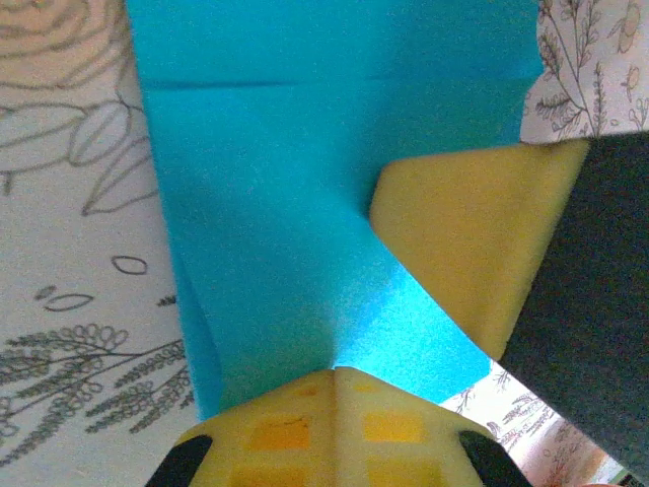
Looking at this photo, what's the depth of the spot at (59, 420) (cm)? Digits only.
6.6

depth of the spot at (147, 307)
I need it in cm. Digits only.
6.8

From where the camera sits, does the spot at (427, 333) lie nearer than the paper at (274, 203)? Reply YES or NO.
NO.

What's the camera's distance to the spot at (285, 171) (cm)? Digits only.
7.4

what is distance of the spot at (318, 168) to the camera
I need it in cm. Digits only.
7.8

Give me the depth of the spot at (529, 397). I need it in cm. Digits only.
17.1

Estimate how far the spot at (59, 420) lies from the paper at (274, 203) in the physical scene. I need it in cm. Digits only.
5.2

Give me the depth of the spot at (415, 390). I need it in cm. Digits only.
11.9

